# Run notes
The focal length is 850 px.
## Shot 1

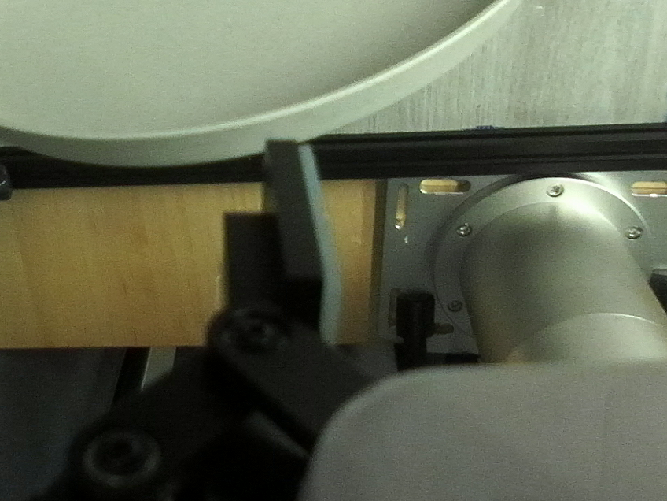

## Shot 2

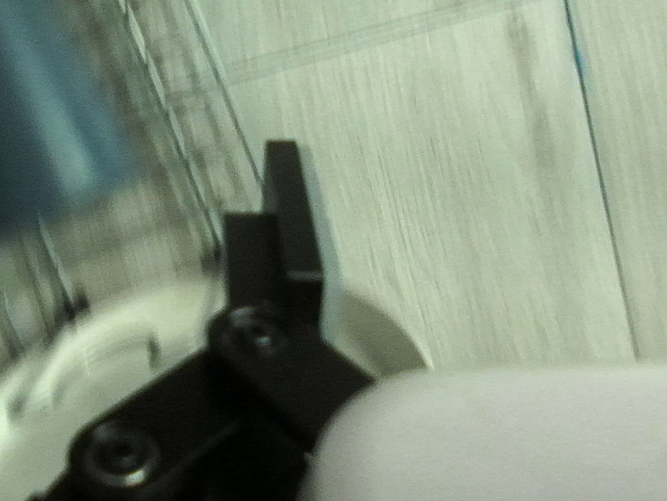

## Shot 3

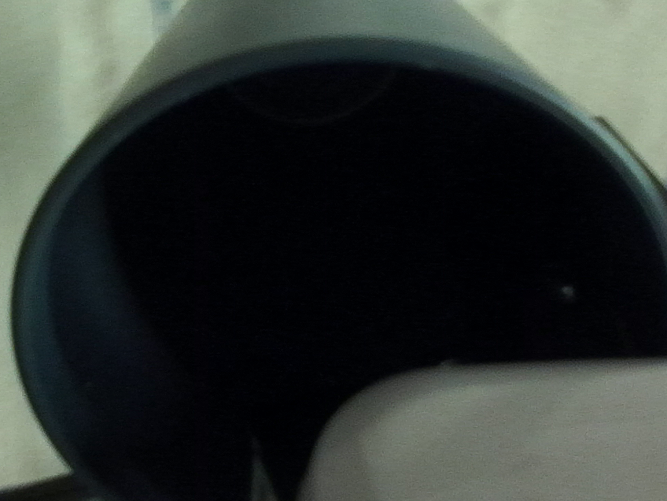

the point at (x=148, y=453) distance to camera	13 centimetres
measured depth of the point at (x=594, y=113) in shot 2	44 centimetres
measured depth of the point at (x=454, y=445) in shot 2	8 centimetres
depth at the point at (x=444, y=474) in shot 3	8 centimetres
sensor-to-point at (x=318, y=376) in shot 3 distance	17 centimetres
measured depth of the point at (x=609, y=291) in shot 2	47 centimetres
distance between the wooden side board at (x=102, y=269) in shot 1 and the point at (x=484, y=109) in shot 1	26 centimetres
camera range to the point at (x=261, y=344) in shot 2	10 centimetres
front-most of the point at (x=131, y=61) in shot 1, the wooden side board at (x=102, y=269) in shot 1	The point at (x=131, y=61) in shot 1
